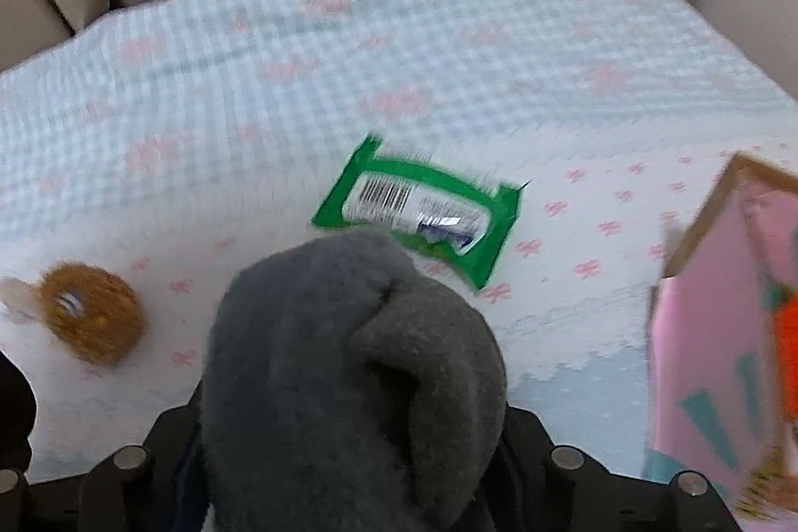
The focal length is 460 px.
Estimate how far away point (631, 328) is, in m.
0.204
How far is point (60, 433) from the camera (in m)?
0.207
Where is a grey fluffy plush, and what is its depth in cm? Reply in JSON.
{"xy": [351, 414], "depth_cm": 7.2}
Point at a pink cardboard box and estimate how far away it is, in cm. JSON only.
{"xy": [706, 340], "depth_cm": 14.9}
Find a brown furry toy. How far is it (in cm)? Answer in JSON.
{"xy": [92, 314], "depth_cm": 21.0}
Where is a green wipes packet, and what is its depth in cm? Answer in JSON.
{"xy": [418, 211], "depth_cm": 22.5}
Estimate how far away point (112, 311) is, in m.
0.217
